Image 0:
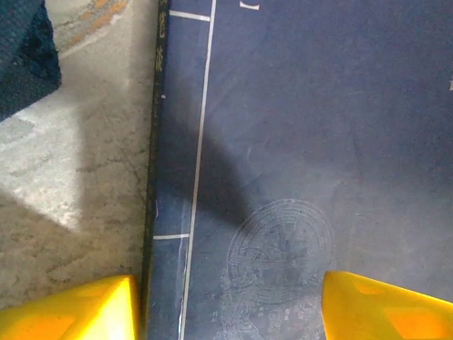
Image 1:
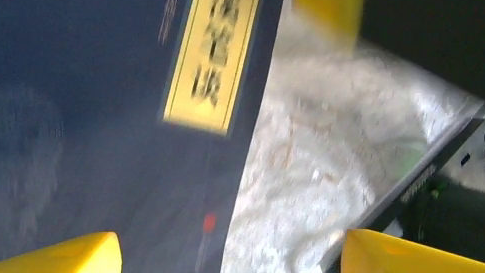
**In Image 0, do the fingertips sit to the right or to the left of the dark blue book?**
left

